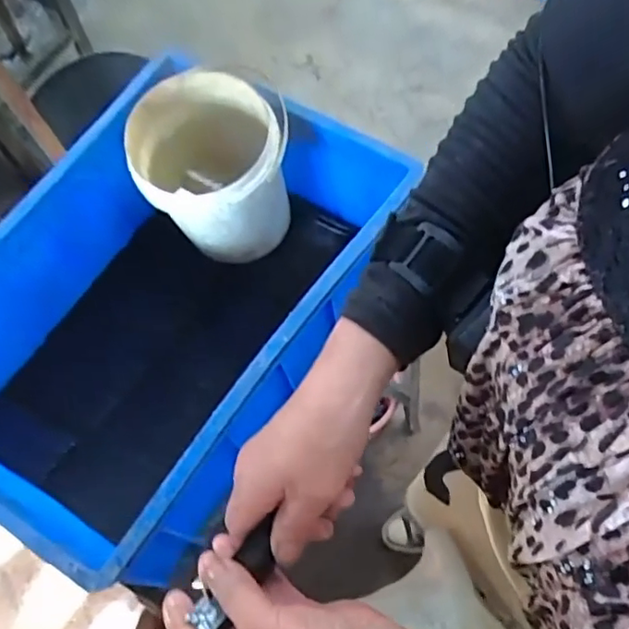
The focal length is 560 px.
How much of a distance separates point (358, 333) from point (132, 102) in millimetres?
497

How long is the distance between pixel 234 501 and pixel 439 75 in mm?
1755

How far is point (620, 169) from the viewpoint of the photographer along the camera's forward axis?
0.21 m

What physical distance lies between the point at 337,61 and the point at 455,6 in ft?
1.62

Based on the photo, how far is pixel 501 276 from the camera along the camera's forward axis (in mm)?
244

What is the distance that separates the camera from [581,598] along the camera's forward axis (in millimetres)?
176

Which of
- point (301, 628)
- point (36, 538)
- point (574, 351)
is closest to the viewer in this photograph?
point (574, 351)

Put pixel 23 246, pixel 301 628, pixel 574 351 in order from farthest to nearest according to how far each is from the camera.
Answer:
pixel 23 246, pixel 301 628, pixel 574 351

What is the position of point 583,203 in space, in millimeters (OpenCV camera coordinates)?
(105, -41, 216)

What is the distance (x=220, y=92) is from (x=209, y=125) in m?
0.04

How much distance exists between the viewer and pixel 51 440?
0.64 m

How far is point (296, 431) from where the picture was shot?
0.962 ft

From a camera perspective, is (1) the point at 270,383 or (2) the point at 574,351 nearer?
(2) the point at 574,351

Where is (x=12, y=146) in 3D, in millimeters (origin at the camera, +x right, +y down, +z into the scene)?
(-765, -403, 1668)

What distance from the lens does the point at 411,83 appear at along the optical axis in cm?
180.9

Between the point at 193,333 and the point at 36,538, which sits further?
the point at 193,333

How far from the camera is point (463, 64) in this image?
1.82m

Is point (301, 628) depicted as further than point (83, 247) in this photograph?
No

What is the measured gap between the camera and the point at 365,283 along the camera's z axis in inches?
12.34

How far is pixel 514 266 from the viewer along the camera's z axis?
0.23 meters

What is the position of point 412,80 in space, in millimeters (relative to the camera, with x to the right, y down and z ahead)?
(311, -667, 1811)

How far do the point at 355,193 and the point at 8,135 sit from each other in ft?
4.11

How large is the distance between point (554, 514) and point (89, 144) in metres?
0.63
